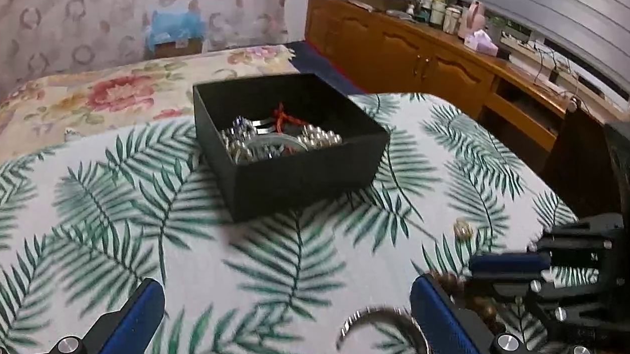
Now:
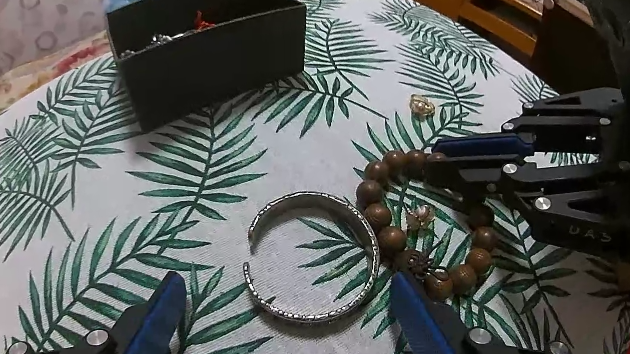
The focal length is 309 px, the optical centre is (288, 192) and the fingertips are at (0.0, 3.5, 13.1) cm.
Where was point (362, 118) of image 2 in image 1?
[418, 239]
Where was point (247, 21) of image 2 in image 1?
[343, 146]
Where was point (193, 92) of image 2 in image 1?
[286, 197]
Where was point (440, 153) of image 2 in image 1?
[478, 270]
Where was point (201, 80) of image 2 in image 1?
[296, 189]
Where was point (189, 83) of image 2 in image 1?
[286, 190]
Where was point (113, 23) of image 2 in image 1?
[202, 97]
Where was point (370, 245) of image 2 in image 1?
[423, 347]
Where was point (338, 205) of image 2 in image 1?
[403, 318]
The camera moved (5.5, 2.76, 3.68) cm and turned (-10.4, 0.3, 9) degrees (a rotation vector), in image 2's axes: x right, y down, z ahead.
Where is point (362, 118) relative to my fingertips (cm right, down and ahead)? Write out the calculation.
Match in image 1: (418, 239)
Lens distortion: too large to triangulate
Depth ≈ 19.2 cm
Right of the camera ≈ 4.8 cm
Down from the camera ≈ -4.8 cm
Offset = (right, down, depth) − fingertips = (4.8, -4.8, 19.2) − (0.0, 3.5, 13.1) = (4.8, -8.3, 6.1) cm
Between the fingers? no
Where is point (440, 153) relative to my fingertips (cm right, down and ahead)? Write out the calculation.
Match in image 1: (478, 270)
Lens distortion: too large to triangulate
Depth ≈ 15.5 cm
Right of the camera ≈ 8.4 cm
Down from the camera ≈ -2.2 cm
Offset = (right, down, depth) − fingertips = (8.4, -2.2, 15.5) − (0.0, 3.5, 13.1) = (8.4, -5.7, 2.4) cm
Between the fingers? no
